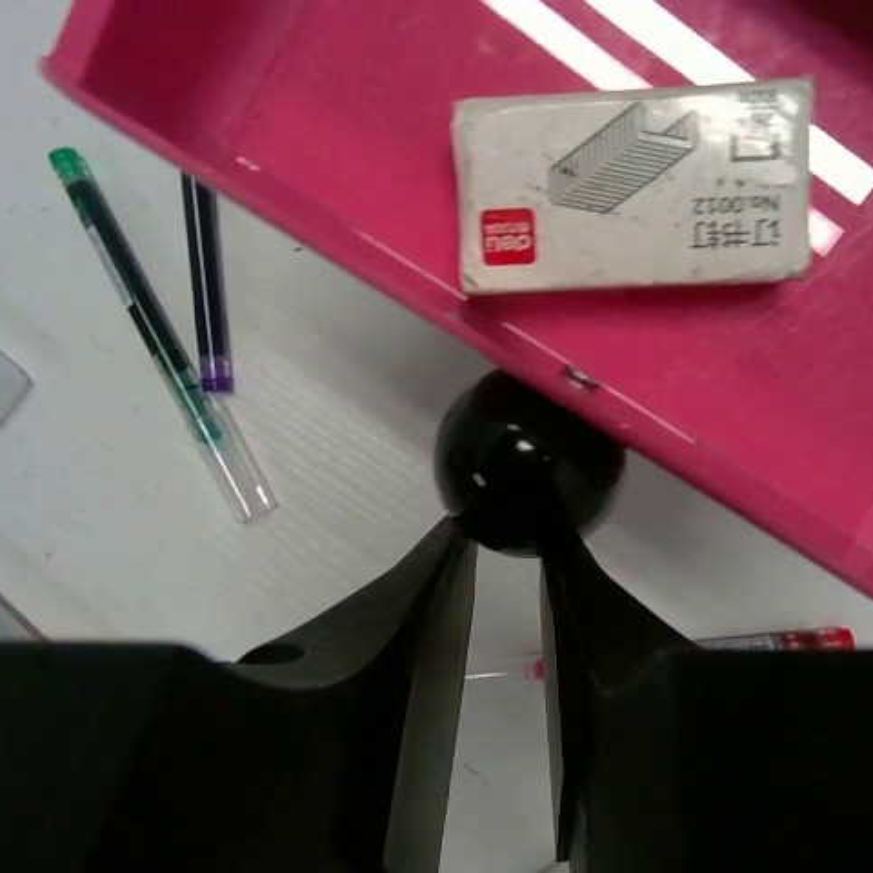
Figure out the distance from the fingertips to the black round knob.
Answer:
Something like 3.6 cm.
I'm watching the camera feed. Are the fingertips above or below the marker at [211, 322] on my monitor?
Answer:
In the image, the fingertips are below the marker at [211, 322].
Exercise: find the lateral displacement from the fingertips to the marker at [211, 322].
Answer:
Should be 10.7 cm left.
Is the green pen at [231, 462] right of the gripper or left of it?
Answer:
From what I can see, left.
